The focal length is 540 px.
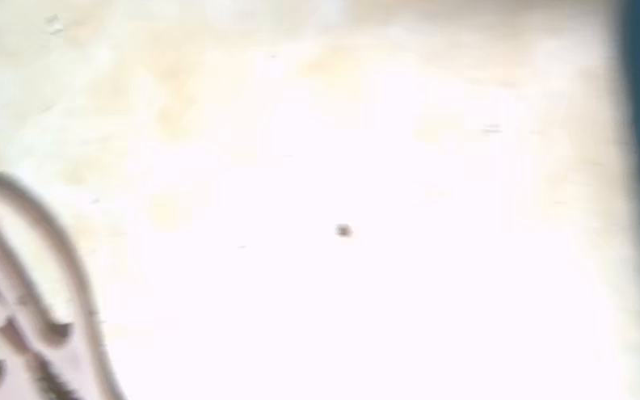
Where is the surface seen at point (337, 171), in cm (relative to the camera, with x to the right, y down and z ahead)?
(0.8, -1.0, 19.7)

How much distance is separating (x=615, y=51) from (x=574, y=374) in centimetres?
10.7

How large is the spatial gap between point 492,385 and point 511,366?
0.010 m

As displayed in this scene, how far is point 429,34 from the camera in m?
0.176

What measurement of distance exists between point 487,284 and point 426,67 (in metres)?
0.075

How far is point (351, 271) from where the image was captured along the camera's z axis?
0.205 metres

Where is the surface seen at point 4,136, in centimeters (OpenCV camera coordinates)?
(-12.0, -2.5, 23.2)

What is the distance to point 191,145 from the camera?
211 millimetres

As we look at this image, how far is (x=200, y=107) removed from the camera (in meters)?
0.206

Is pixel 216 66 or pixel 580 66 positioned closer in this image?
pixel 580 66

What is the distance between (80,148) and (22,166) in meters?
0.027

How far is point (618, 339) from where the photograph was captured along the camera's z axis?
0.183 meters

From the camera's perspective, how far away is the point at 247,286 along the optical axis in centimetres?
21.9

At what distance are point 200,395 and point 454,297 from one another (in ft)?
0.362

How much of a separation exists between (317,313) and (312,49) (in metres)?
0.092

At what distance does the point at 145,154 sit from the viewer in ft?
0.712

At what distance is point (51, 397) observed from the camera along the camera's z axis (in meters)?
0.257

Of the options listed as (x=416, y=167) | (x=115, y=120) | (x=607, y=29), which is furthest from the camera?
(x=115, y=120)

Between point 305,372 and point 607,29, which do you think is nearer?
point 607,29

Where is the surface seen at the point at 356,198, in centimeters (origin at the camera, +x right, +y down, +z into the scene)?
(1.5, -0.1, 19.8)

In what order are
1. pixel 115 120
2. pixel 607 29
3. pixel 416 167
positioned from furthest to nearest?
1. pixel 115 120
2. pixel 416 167
3. pixel 607 29

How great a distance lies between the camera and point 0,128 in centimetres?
23.2

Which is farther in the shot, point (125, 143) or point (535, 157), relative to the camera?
point (125, 143)
